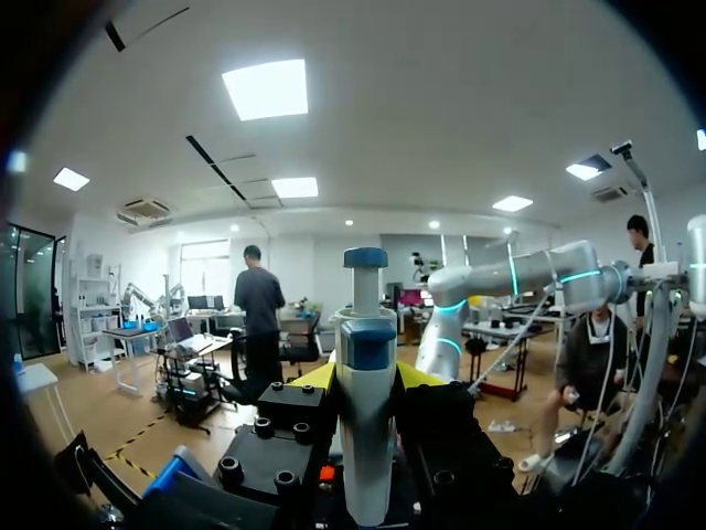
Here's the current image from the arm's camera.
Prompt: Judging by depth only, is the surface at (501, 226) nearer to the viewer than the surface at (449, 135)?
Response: No

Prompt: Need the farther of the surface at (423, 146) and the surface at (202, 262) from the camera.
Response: The surface at (202, 262)

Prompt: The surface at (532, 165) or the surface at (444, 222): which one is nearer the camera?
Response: The surface at (532, 165)

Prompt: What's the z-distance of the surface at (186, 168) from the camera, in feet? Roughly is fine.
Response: 6ft

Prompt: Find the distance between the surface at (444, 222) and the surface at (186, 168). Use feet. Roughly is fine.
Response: 15ft

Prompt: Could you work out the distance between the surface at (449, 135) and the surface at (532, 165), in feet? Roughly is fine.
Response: 4ft

